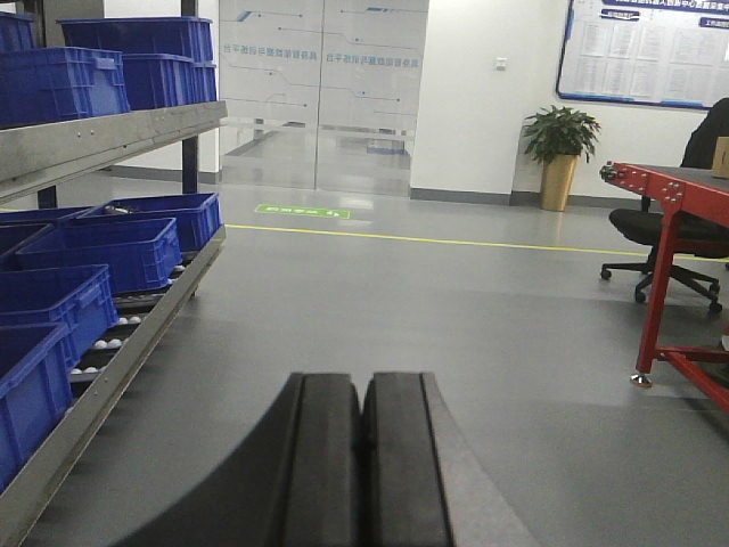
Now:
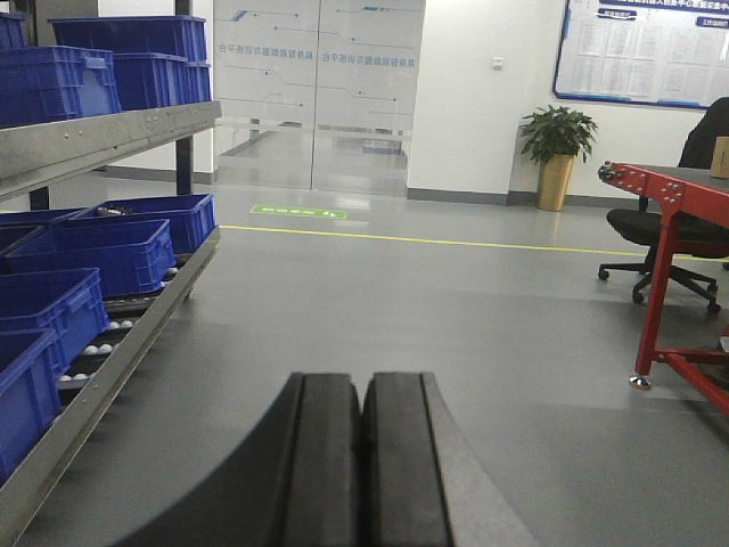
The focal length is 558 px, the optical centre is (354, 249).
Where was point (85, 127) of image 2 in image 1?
[96, 126]
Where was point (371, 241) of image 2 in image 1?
[375, 240]
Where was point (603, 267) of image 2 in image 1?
[605, 266]
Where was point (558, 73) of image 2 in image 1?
[561, 74]
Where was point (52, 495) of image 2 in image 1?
[62, 487]
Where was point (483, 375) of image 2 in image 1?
[485, 373]
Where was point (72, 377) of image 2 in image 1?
[83, 371]
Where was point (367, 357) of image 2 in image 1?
[368, 355]
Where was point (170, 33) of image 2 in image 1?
[177, 34]
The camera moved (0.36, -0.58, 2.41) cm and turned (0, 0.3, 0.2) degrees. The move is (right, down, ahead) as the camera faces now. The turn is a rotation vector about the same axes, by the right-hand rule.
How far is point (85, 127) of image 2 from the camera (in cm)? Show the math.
Same point in image 1: (96, 126)
Lens distortion: small
Without the rotation = (96, 126) rotated by (0, -0.3, -0.2) degrees = (92, 127)
Shift in x = 92 - 85 = 7 px, too small to triangulate
Depth ≈ 114.7 cm
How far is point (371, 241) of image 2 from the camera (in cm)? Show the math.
Same point in image 1: (375, 240)
Lens distortion: small
Without the rotation = (375, 240) rotated by (0, -0.3, -0.2) degrees = (372, 240)
Shift in x = 372 - 371 = 1 px, too small to triangulate
Depth ≈ 380.7 cm
